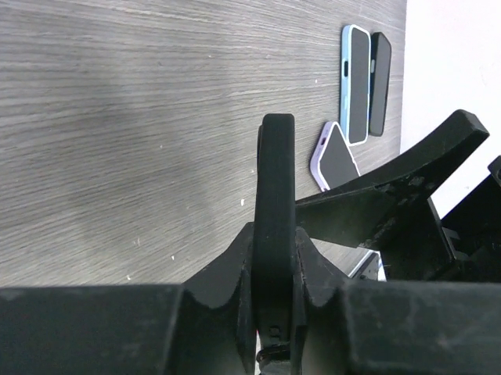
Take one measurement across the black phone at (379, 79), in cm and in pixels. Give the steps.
True size ≈ 15.5 cm
Edges: (378, 136), (381, 33)
Apparent size = √((381 - 378)² + (136 - 33)²) = 103 px
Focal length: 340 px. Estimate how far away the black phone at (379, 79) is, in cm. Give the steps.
Distance = focal length · true size / apparent size = 340 · 15.5 / 103 = 51.2 cm
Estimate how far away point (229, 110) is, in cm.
26.9
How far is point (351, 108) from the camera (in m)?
0.443
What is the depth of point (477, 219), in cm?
17.3
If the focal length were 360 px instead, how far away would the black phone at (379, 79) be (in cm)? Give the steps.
Distance = focal length · true size / apparent size = 360 · 15.5 / 103 = 54.2 cm
